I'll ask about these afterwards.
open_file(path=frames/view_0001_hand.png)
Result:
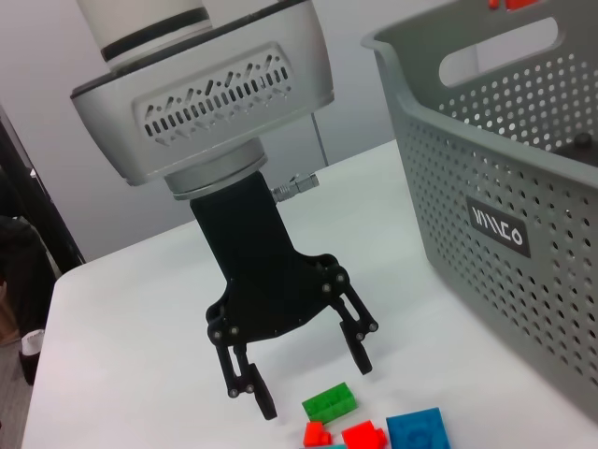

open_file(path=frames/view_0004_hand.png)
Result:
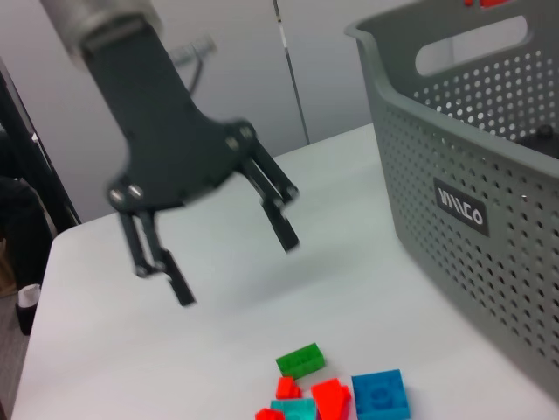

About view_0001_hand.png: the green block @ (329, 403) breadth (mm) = 18
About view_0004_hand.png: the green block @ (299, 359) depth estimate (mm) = 370
